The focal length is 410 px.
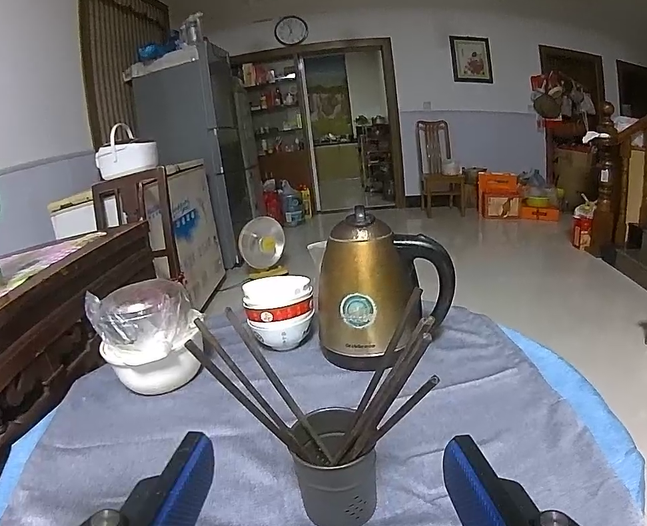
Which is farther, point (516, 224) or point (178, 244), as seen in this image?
point (516, 224)

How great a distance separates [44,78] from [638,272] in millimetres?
3893

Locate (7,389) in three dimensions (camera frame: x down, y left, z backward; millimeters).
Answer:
(181, 517, -497)

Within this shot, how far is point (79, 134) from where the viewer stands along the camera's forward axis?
2.184 meters

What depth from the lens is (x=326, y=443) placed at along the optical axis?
37.2 cm

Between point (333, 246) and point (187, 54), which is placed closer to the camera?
point (333, 246)

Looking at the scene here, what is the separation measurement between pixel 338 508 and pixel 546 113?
17.269 ft

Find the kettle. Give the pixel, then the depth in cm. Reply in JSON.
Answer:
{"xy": [364, 299], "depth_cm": 57.7}

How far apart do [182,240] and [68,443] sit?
1.814 meters

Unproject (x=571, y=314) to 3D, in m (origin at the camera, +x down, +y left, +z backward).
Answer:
(0.231, -1.349, -1.929)

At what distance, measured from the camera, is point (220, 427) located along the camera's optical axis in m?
0.507

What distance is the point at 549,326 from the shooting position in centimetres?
183.9

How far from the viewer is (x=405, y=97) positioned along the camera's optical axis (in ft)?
14.623

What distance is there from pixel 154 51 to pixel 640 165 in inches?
146.89

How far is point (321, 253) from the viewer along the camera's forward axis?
2.071ft

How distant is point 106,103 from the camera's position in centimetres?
248.2

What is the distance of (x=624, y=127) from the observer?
2372 millimetres

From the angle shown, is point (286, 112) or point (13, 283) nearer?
point (13, 283)
